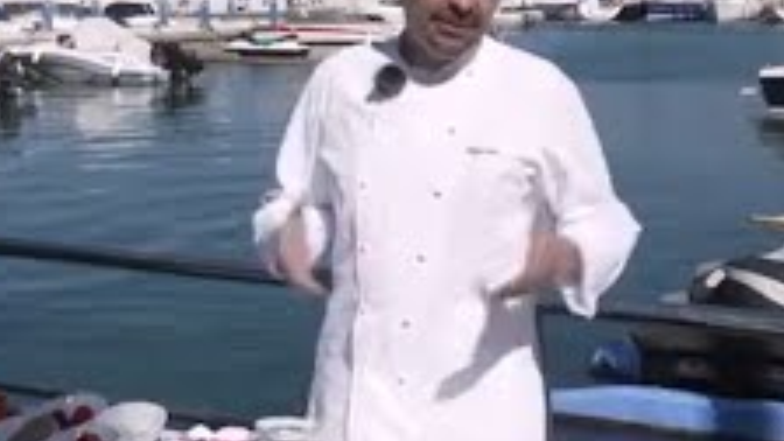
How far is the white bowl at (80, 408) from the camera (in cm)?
296.6
